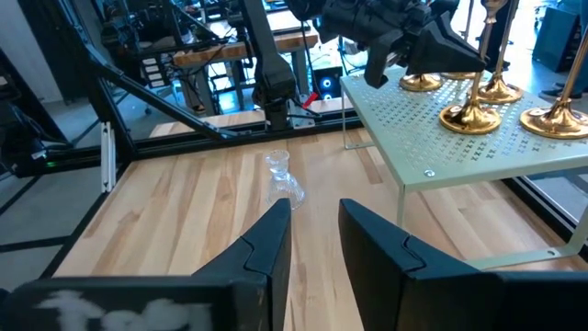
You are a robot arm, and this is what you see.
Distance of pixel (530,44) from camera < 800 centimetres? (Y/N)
Y

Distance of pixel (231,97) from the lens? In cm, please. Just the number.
260.4

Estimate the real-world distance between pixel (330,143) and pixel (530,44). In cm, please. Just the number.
389.4

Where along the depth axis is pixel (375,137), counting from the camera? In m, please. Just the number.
0.370

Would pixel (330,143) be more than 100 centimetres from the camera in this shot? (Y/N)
N

